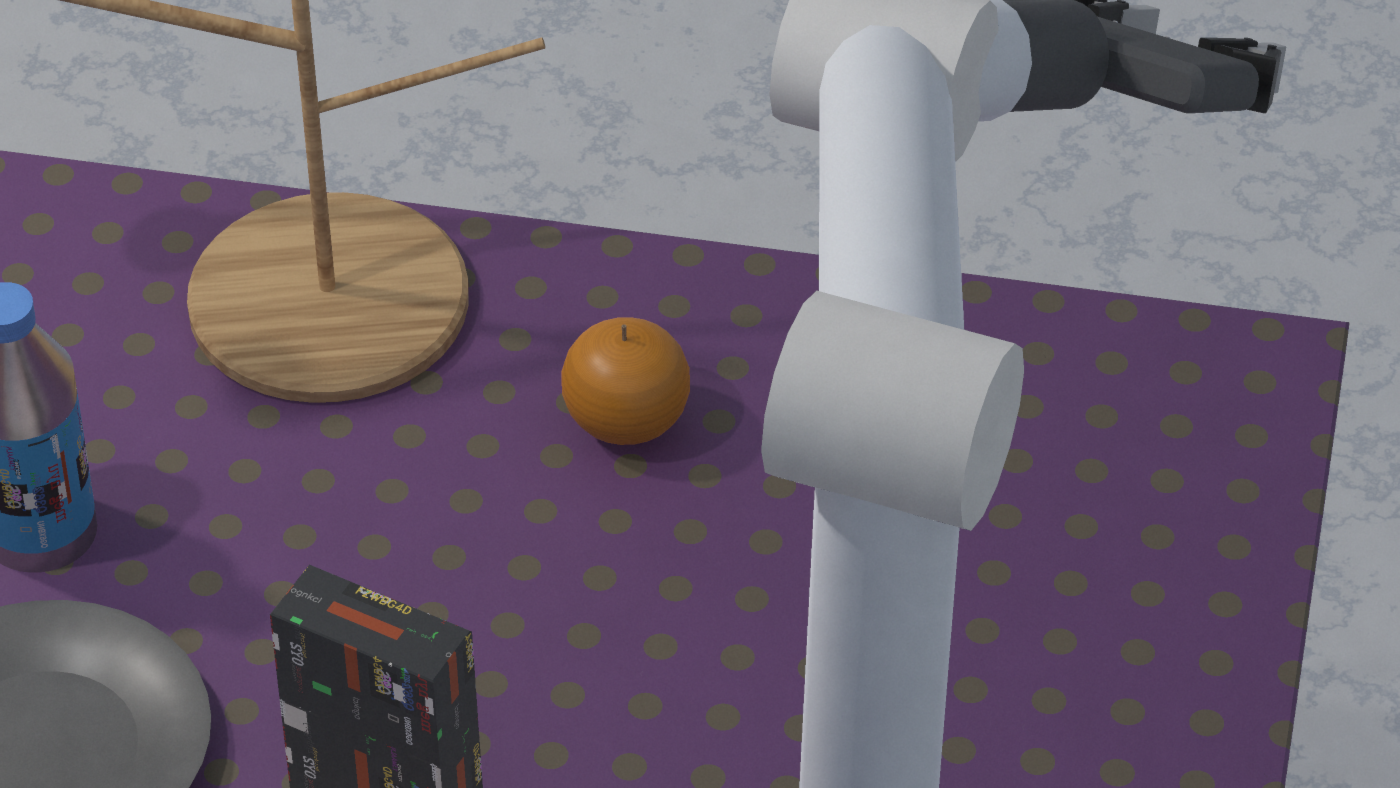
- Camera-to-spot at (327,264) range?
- It's roughly 2.63 m from the lens.
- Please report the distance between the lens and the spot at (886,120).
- Its depth is about 2.14 m.
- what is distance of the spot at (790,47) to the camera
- Depth: 2.23 m.
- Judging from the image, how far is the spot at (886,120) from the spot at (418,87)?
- Around 1.61 m, point to point.
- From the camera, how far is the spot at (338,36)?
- About 3.75 m from the camera.
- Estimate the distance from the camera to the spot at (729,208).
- Its depth is about 3.62 m.
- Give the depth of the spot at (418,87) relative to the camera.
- Its depth is about 3.71 m.
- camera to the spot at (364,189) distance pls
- It's roughly 3.63 m from the lens.
